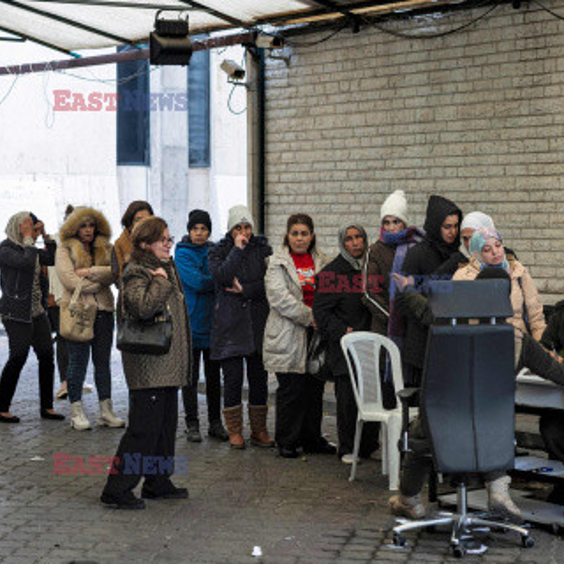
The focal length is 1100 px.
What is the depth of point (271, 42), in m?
11.656
